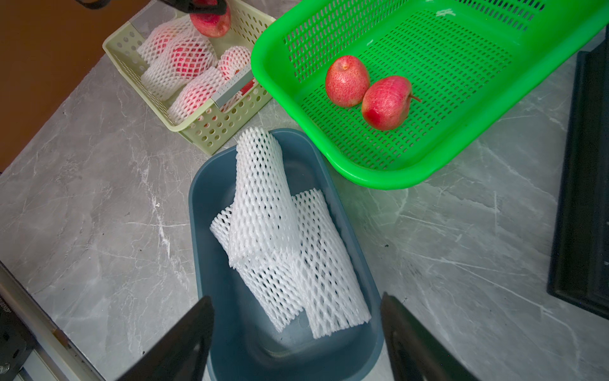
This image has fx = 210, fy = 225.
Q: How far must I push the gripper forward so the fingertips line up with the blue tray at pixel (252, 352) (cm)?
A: 7.5 cm.
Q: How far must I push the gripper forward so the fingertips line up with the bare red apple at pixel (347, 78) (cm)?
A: 25.2 cm.
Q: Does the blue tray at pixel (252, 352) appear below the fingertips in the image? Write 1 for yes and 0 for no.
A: 1.
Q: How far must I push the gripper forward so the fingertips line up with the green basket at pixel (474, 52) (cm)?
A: 31.1 cm.
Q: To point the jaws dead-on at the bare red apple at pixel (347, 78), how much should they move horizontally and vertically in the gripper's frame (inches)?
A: Move 2.5 in right and 3.2 in up.
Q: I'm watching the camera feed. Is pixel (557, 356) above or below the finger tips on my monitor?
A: Pixel (557, 356) appears below the finger tips in the picture.
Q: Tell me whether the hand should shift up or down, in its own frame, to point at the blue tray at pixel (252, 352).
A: Move the gripper down.
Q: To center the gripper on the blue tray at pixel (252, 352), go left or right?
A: From what I can see, left.
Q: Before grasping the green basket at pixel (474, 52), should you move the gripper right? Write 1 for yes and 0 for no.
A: 1
